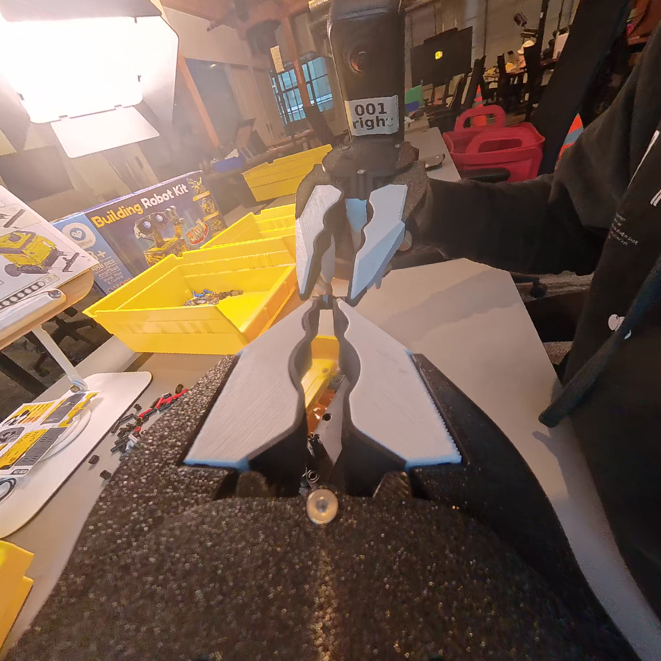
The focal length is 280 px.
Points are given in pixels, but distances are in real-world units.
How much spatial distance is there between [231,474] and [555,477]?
0.25 m

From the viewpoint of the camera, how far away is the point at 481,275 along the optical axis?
1.405ft

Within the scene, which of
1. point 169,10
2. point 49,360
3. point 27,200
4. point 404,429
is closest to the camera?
point 404,429

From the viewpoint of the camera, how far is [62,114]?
0.52 meters

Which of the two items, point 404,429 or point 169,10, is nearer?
point 404,429

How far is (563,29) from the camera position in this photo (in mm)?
3670

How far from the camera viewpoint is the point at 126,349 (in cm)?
53.2

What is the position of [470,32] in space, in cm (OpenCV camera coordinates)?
(204.5, -433.9, 404.3)

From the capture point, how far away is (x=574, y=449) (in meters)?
0.22

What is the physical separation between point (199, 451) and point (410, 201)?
18.6 centimetres

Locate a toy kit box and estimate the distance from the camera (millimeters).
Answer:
[154,229], 596 millimeters

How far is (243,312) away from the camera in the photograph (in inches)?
20.71

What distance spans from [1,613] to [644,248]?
522 millimetres

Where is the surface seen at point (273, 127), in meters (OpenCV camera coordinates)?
(-0.986, -3.533, 4.828)

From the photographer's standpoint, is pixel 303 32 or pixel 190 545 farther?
pixel 303 32

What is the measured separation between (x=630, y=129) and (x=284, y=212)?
0.60 m

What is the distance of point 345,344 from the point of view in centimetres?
10.5

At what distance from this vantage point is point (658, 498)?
15.6 cm
